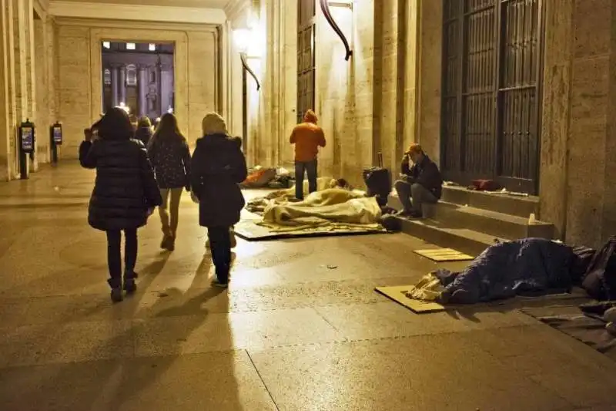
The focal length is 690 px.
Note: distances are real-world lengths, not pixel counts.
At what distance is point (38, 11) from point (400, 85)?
17.3 m

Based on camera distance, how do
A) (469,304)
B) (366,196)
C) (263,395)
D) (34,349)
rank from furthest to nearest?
(366,196), (469,304), (34,349), (263,395)

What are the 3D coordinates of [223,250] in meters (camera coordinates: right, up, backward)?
(-0.76, -0.40, -6.28)

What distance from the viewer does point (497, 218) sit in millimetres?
7750

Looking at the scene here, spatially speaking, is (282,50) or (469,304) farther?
(282,50)

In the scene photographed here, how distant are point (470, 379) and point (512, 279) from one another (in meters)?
2.13

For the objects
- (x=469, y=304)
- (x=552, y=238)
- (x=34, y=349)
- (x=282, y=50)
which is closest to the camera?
(x=34, y=349)

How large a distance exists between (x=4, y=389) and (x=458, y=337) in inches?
111

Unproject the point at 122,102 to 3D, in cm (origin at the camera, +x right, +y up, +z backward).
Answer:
(-1265, 705, -4731)

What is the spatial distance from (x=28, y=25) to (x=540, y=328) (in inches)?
739

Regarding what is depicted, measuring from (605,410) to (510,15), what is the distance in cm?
658

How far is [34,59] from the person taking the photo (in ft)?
71.9

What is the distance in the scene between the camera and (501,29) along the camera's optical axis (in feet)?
29.7

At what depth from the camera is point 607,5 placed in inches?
250

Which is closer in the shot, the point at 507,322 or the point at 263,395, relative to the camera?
the point at 263,395

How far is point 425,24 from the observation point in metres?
10.5

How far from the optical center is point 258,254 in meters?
7.82

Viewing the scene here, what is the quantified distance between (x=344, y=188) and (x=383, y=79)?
2.24 metres

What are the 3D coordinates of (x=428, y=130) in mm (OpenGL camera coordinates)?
(1851, 1147, -10641)

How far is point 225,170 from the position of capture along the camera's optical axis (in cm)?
627

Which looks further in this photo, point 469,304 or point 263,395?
point 469,304

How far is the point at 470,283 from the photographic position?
18.3 feet

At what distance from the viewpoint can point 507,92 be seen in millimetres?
8984
